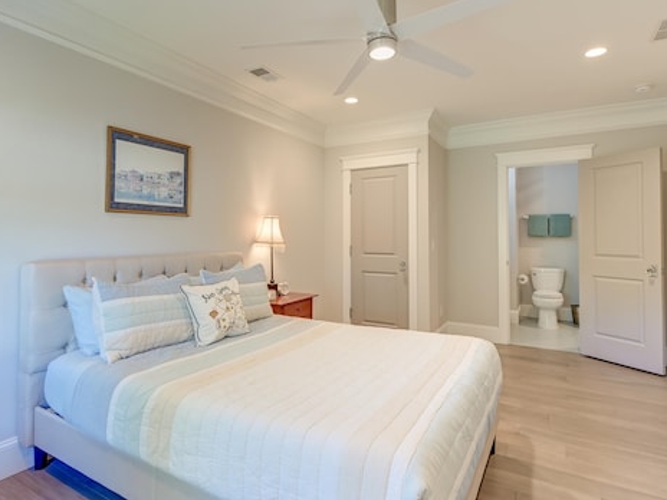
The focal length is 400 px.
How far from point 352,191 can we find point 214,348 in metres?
2.95

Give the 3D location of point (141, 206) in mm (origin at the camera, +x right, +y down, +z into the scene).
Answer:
(-1341, -310, 2784)

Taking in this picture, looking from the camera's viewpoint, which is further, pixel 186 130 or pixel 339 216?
pixel 339 216

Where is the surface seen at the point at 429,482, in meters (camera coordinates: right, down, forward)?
(0.26, 0.64, 1.16)

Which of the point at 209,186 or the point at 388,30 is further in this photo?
the point at 209,186

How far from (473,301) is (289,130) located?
2.95 m

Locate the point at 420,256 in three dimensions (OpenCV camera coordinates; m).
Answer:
(0.93, 0.06, 4.38)

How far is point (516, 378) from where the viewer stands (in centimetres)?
367

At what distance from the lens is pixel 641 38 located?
106 inches

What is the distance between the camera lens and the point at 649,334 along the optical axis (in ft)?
12.6

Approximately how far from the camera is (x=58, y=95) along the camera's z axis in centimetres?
231

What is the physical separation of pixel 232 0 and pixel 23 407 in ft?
8.16

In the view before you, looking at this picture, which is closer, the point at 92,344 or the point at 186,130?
the point at 92,344

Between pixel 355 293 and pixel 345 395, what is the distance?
3197 mm

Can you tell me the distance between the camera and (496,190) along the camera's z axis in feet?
15.6

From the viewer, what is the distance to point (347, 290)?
190 inches

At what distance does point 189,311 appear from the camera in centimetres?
242

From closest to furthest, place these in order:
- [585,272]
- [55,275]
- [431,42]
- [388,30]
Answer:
[388,30] < [55,275] < [431,42] < [585,272]

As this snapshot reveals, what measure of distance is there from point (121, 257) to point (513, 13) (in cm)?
286

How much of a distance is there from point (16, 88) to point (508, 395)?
3.91 metres

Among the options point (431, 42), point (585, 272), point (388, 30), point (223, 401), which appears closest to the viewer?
point (223, 401)

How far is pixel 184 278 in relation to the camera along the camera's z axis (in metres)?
2.62

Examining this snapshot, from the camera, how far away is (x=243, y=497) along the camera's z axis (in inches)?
54.6
